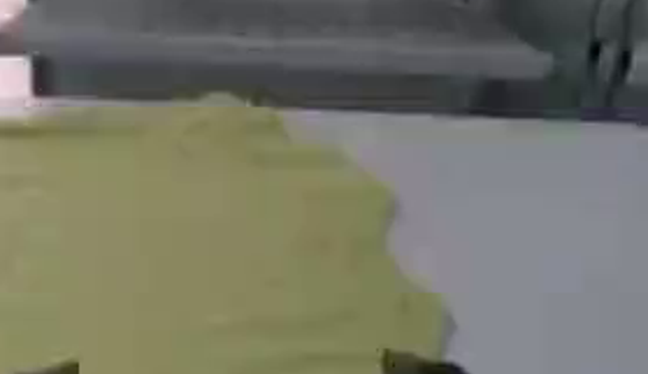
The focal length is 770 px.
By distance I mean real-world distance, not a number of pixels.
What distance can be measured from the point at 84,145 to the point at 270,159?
0.471ft

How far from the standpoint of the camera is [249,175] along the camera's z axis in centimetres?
54.4

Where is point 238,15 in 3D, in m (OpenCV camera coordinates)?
(-0.158, -0.306, 1.380)

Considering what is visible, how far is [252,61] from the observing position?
4.018ft

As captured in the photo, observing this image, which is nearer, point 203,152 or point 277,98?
point 203,152

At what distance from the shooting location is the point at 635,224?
0.527 meters

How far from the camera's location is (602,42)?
114.4 cm

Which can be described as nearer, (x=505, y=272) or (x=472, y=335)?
(x=472, y=335)

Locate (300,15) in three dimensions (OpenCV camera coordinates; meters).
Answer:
(-0.047, -0.308, 1.404)

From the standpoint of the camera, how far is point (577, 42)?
1223 millimetres

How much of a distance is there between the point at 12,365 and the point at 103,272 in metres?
0.089

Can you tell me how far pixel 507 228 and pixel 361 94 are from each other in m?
1.118

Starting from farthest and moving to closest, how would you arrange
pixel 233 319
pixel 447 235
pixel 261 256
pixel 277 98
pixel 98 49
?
pixel 277 98 → pixel 98 49 → pixel 447 235 → pixel 261 256 → pixel 233 319

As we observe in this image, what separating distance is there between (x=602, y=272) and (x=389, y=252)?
0.393 feet

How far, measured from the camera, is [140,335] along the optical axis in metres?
0.352

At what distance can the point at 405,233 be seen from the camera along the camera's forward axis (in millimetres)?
482

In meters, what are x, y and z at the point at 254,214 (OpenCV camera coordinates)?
(-0.045, 0.018, 0.483)

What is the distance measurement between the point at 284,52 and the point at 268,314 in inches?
35.05

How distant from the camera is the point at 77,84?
1579 mm

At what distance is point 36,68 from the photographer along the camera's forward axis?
5.124 feet

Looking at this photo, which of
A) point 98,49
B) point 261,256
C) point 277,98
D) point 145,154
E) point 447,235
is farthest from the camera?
point 277,98

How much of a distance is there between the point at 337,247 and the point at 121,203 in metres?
0.145
